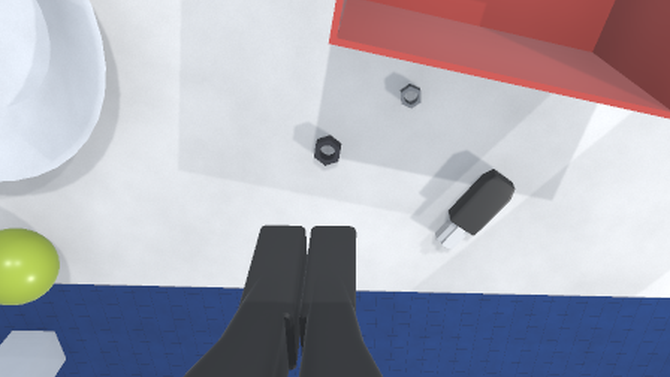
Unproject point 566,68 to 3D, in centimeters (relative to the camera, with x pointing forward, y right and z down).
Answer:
(19.5, 8.8, -4.6)

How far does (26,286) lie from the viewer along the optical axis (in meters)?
0.283

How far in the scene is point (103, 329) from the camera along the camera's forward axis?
5.493 feet

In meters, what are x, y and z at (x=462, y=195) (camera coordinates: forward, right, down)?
(0.278, 0.070, 0.004)

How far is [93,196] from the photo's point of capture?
0.297 metres

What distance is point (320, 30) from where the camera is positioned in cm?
24.4

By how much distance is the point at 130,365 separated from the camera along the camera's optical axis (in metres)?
1.750

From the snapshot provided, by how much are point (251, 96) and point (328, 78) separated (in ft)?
0.128

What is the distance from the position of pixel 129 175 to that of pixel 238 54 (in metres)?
0.094

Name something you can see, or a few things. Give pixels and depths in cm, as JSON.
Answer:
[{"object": "nut", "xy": [410, 102], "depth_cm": 25.4}, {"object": "plug", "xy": [476, 208], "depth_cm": 27.0}, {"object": "ball", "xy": [12, 267], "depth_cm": 27.8}]

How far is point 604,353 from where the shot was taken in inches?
62.68

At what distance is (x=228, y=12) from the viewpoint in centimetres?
24.3

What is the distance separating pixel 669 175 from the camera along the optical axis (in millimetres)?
265

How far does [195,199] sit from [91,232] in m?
0.068
